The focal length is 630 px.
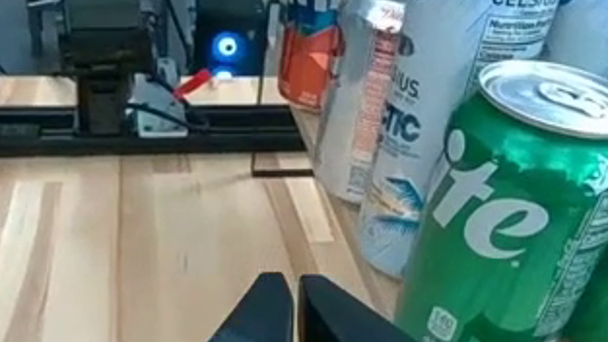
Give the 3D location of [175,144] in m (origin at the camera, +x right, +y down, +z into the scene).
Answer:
(-0.135, -0.027, 0.651)

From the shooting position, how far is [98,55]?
57.6cm

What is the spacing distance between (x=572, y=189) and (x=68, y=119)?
56.8 cm

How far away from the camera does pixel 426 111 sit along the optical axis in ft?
0.867

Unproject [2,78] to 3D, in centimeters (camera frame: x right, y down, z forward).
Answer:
(-36.9, -11.3, 74.2)

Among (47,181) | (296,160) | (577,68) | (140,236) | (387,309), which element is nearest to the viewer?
(577,68)

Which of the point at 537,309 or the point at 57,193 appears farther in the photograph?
the point at 57,193

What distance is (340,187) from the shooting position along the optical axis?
0.355 metres

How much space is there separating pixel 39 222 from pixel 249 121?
25.9 cm

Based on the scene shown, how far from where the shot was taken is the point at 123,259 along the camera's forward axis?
51.2 cm

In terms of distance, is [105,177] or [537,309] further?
[105,177]

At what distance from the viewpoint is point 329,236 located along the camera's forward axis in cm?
57.4

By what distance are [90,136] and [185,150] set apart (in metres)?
0.099

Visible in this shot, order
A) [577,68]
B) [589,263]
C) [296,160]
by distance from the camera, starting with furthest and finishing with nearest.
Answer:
[296,160]
[577,68]
[589,263]

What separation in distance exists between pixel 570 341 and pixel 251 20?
1860 millimetres

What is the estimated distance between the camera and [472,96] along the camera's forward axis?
0.734ft

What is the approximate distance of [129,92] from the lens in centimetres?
63.9

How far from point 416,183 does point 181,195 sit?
0.358m

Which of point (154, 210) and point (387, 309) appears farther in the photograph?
point (154, 210)

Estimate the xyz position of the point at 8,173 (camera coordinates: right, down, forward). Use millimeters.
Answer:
(-288, 3, 589)

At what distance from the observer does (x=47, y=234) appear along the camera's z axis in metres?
0.524

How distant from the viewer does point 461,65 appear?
249 mm

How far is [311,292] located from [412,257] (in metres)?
0.170
